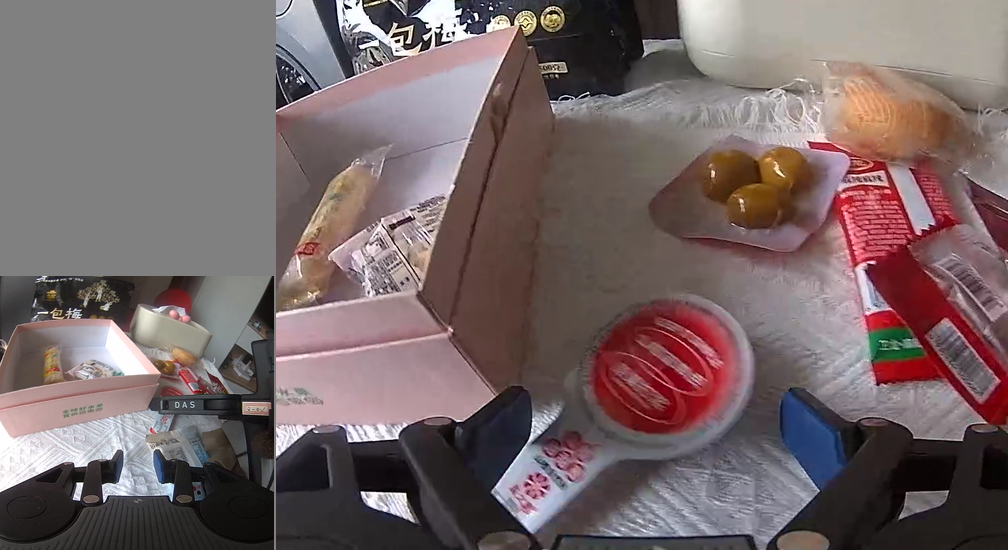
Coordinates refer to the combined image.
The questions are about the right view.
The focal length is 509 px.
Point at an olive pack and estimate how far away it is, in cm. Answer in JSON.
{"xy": [753, 195], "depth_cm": 21.2}
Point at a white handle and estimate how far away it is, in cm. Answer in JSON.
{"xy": [558, 473], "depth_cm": 14.7}
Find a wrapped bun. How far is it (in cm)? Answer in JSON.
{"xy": [884, 122], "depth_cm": 19.7}
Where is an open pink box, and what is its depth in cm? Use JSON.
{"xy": [308, 360], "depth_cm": 13.8}
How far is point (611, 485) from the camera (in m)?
0.152
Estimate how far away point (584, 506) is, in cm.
14.8
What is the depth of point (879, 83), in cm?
21.1
